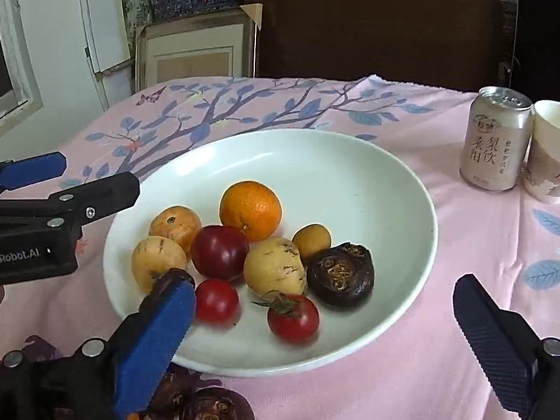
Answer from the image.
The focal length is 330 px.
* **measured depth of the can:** 255 mm.
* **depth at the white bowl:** 302 mm.
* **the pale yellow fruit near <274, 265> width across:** 36 mm.
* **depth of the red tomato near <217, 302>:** 181 mm.
